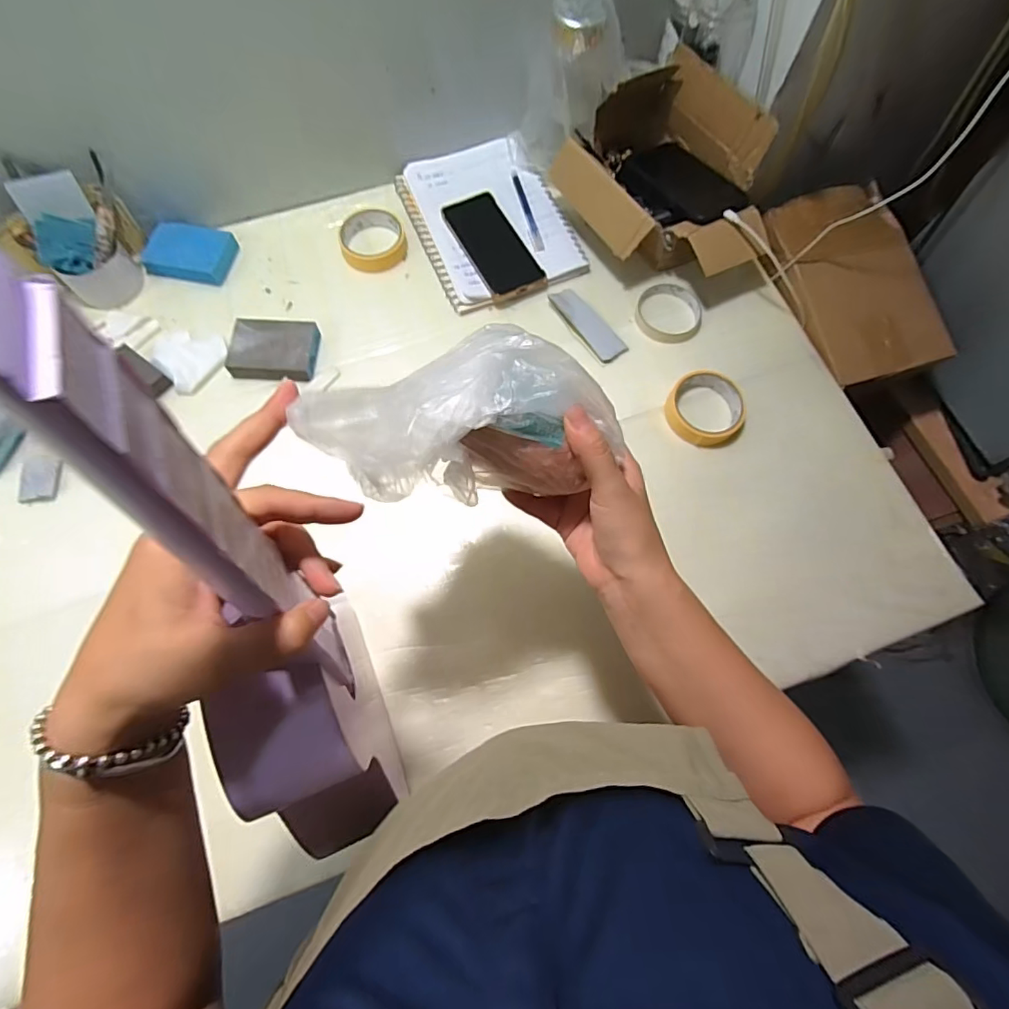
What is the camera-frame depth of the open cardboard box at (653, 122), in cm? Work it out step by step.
Edges: (603, 101), (763, 251)
Actual span parallel to the image plane ~ 26.9 cm
Span in the image = sqrt((763 - 603)**2 + (251 - 101)**2) = 219 px
Focal length ~ 530 px
Distance from the camera = focal length * actual span / span in the image = 530 * 26.9 / 219 = 65.1 cm
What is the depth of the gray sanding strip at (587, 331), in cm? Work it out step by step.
Edges: (558, 291), (617, 358)
Actual span parallel to the image plane ~ 11.2 cm
Span in the image = sqrt((617 - 558)**2 + (358 - 291)**2) = 89 px
Distance from the camera = focal length * actual span / span in the image = 530 * 11.2 / 89 = 66.7 cm
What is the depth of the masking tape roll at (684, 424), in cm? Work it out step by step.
Edges: (663, 409), (745, 409)
Actual span parallel to the image plane ~ 9.5 cm
Span in the image = 745 - 663 = 82 px
Distance from the camera = focal length * actual span / span in the image = 530 * 9.5 / 82 = 61.4 cm
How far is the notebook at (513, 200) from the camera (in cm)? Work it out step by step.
Edges: (448, 155), (515, 298)
Actual span parallel to the image plane ~ 21.1 cm
Span in the image = sqrt((515 - 448)**2 + (298 - 155)**2) = 158 px
Distance from the camera = focal length * actual span / span in the image = 530 * 21.1 / 158 = 70.8 cm
